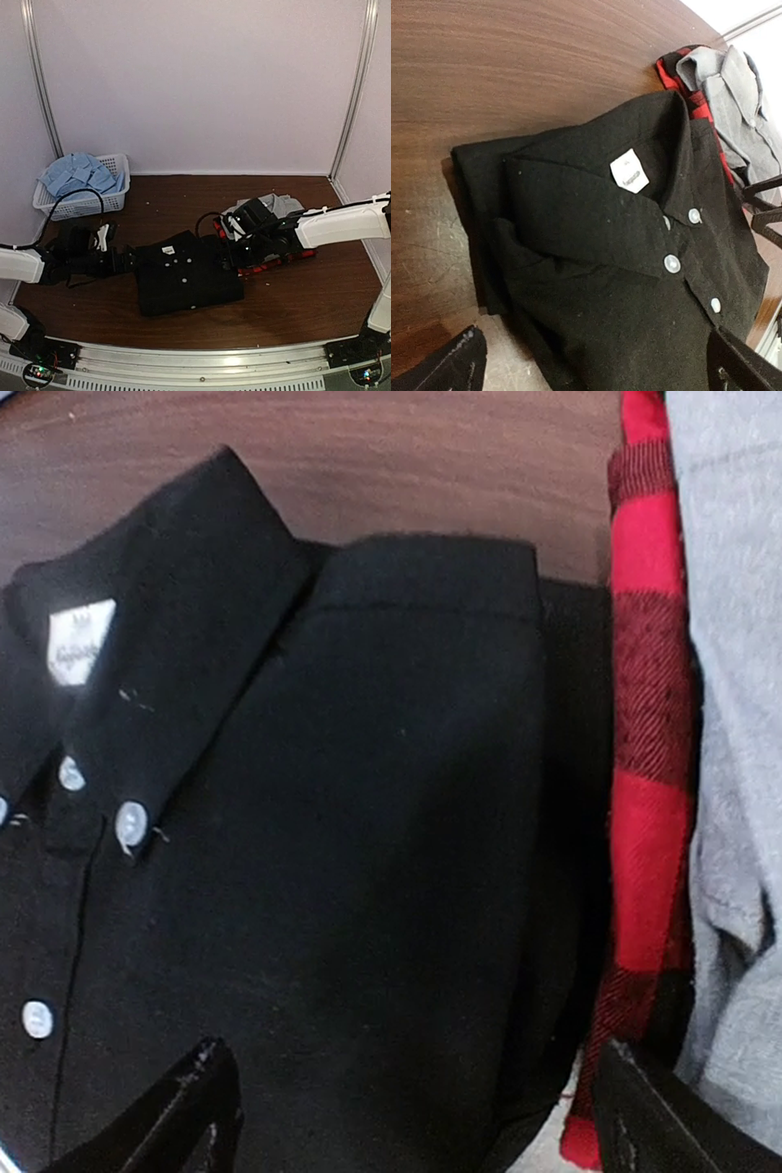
the surface at [387, 783] depth estimate: 0.11 m
range to the plaid shirt at [647, 798]: 0.10 m
the surface at [279, 596] depth from viewpoint: 0.12 m
the surface at [636, 785] camera depth: 0.10 m
greater camera distance (the surface at [743, 497], the surface at [148, 443]): the surface at [148, 443]
real distance the surface at [636, 785] to the surface at [279, 596]: 0.09 m
the surface at [411, 888] camera range: 0.10 m
